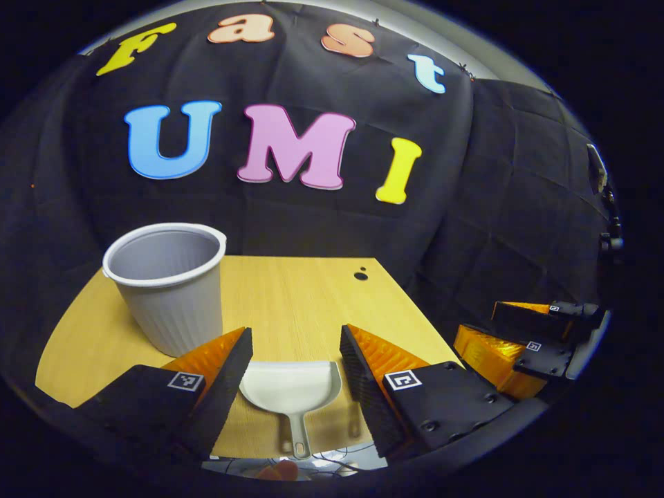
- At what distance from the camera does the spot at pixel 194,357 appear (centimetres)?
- Its depth is about 8.9 centimetres.
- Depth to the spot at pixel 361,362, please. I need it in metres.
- It's roughly 0.101 metres from the lens.
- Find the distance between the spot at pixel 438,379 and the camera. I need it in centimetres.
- 7.0 centimetres from the camera.
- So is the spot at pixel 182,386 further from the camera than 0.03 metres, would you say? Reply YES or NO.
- YES
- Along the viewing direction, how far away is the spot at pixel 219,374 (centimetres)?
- About 7.9 centimetres.
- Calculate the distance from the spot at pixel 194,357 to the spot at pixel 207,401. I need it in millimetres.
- They're about 45 millimetres apart.
